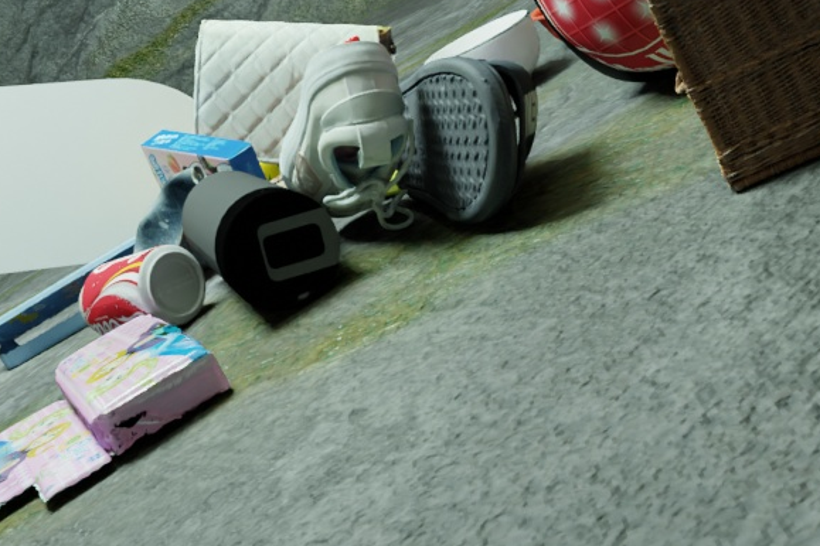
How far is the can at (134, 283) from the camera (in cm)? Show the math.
Edges: (79, 295), (205, 283)
True size across the view: about 10.2 cm
Size in the image = sqrt((205 - 79)^2 + (295 - 283)^2) = 127 px
Focal length: about 1300 px
Distance from the camera = focal length * true size / size in the image = 1300 * 10.2 / 127 = 104.4 cm
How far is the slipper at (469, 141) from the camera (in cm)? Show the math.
Edges: (469, 58), (469, 226)
True size across the view: about 11.8 cm
Size in the image = 226 - 58 = 168 px
Distance from the camera = focal length * true size / size in the image = 1300 * 11.8 / 168 = 91.3 cm
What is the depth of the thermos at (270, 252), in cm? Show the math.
Edges: (202, 179), (325, 288)
True size across the view: about 12.5 cm
Size in the image = sqrt((325 - 202)^2 + (288 - 179)^2) = 164 px
Distance from the camera = focal length * true size / size in the image = 1300 * 12.5 / 164 = 99.1 cm
